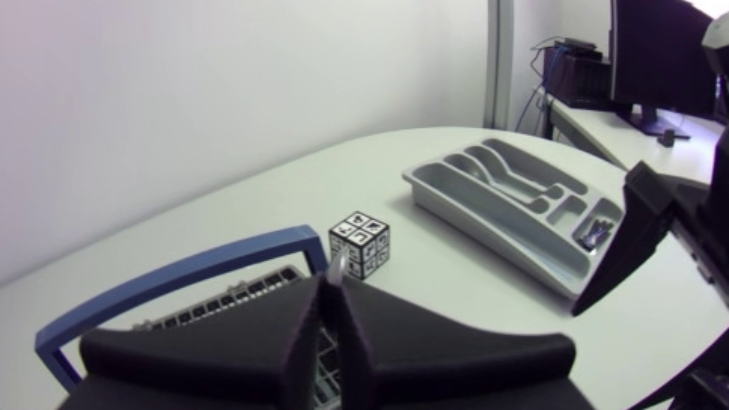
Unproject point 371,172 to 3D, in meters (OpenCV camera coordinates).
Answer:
(0.015, -0.068, 0.722)

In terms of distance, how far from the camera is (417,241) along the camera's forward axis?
526 millimetres

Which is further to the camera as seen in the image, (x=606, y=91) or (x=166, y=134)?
(x=606, y=91)

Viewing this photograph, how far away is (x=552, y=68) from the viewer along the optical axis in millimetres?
1134

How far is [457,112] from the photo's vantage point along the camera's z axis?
1191mm

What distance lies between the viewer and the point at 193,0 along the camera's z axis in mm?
496

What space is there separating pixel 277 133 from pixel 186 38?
12.01 inches

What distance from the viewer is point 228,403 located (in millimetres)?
38

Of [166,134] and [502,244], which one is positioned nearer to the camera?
[502,244]

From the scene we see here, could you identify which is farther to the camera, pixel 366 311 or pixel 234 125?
pixel 234 125

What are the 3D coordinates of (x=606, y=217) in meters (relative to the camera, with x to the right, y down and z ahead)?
(0.463, 0.028, 0.532)

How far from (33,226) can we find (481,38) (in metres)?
1.459

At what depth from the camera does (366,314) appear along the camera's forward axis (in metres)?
0.067

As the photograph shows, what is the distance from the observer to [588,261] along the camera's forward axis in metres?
0.414

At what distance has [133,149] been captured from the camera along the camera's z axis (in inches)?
21.31

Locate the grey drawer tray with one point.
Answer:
[508, 196]

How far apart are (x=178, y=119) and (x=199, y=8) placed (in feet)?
0.740

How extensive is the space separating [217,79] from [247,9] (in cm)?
15.7
